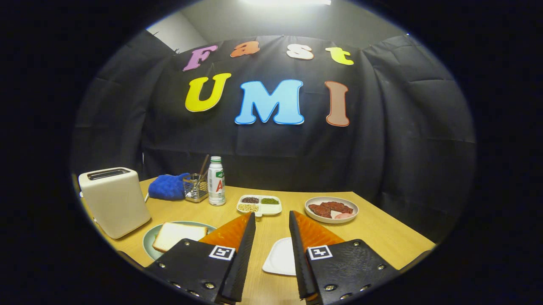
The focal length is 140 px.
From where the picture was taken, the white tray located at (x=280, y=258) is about 21.7 cm away.
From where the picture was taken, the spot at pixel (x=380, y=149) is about 63.3 cm away.
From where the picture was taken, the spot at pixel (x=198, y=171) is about 70.0 cm away.
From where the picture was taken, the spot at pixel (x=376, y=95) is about 61.0 cm away.
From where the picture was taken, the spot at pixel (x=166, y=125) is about 69.0 cm away.
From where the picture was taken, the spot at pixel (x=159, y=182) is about 41.3 cm away.
